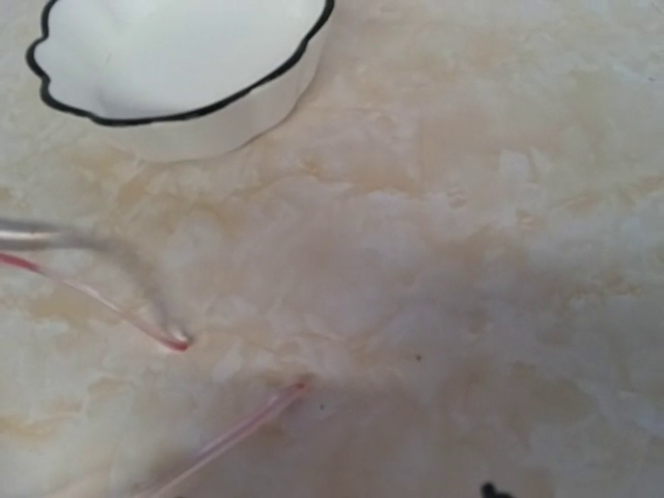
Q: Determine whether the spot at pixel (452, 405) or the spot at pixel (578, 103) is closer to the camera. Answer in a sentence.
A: Of the spot at pixel (452, 405) and the spot at pixel (578, 103), nearest the camera position is the spot at pixel (452, 405).
